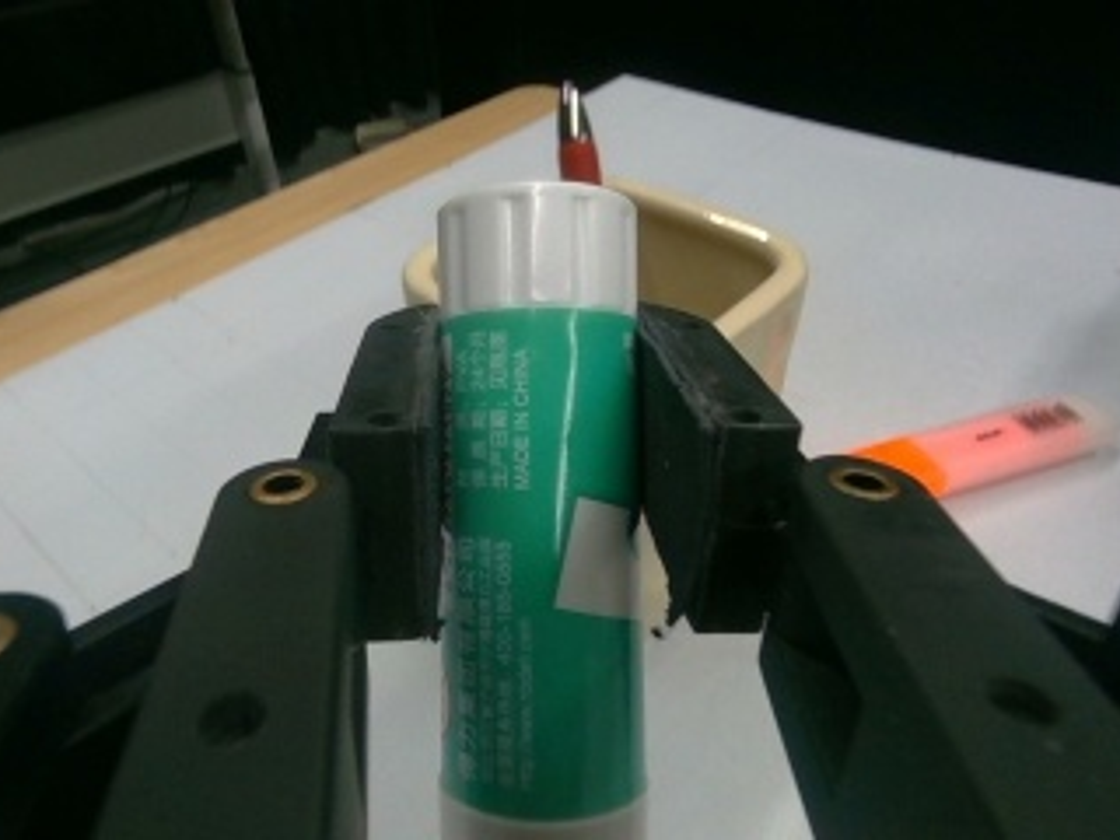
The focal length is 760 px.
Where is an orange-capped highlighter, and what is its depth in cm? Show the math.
Location: (960, 456)
Opposite edges: (979, 419), (996, 480)
Span in pixels = √((996 - 979)² + (480 - 419)²) = 63 px
Physical span ≈ 2.2 cm
Depth = focal length · physical span / span in pixels = 760 · 2.2 / 63 = 26.5 cm
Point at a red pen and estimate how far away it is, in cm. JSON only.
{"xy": [579, 145], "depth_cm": 20.4}
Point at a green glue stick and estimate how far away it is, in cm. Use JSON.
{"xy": [537, 239], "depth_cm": 9.7}
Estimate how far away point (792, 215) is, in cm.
42.5
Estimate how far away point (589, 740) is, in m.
0.093
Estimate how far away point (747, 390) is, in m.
0.085
